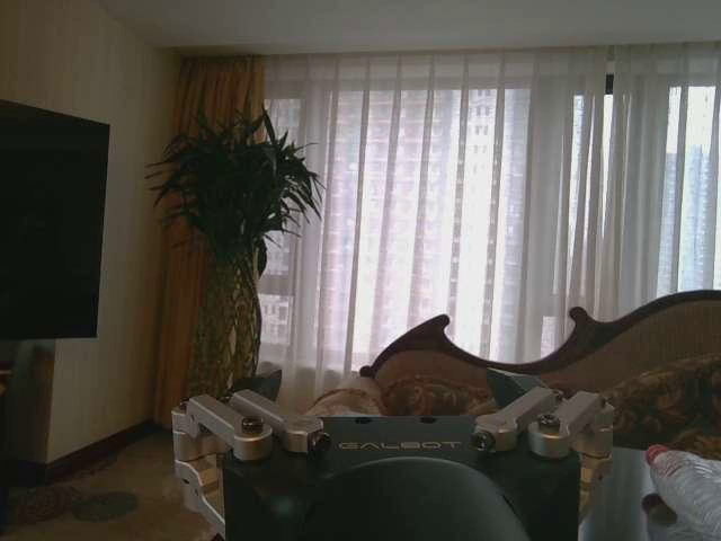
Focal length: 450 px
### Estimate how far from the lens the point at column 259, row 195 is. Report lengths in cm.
189.2

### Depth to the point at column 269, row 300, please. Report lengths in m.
2.696

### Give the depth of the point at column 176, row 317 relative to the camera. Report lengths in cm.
258.2

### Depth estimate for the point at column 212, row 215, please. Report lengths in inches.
73.7

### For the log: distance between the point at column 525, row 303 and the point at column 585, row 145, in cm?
90.7

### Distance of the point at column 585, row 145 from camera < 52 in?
No

